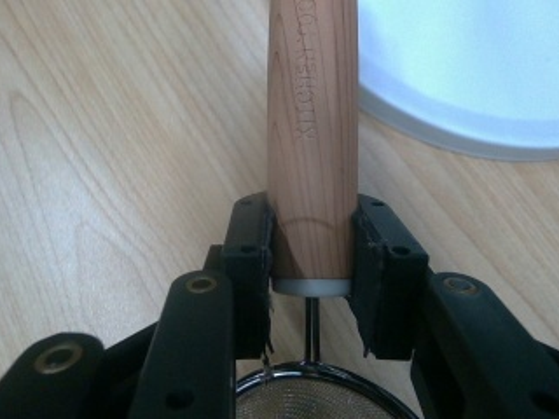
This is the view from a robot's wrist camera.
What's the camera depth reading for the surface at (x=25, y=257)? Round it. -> 13 centimeters
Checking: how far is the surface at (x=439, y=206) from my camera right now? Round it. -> 15 centimeters
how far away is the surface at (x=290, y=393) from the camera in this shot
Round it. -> 9 centimeters
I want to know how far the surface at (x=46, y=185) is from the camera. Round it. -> 13 centimeters
